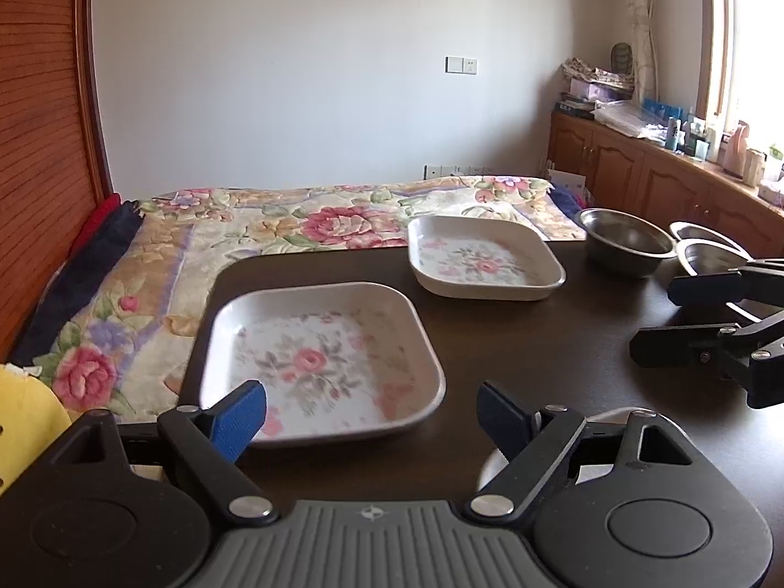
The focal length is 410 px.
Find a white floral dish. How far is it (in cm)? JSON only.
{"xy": [343, 358], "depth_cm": 29.0}
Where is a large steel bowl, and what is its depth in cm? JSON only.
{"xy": [618, 247], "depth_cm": 36.6}
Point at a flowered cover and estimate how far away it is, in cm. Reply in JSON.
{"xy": [121, 356], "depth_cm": 58.6}
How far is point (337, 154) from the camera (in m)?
2.012
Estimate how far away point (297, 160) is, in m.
1.990
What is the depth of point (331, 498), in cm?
19.7
